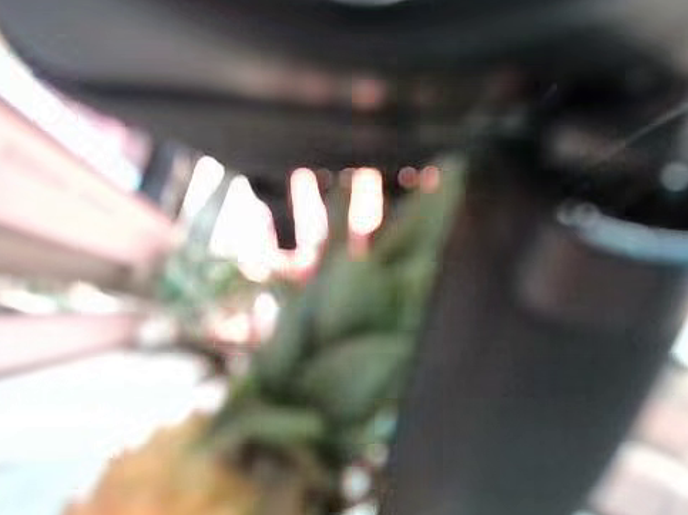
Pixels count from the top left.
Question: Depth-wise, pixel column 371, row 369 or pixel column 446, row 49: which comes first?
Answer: pixel column 446, row 49

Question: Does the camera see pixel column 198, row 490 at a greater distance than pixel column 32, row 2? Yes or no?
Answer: yes

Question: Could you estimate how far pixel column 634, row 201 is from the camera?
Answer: roughly 6.4 cm

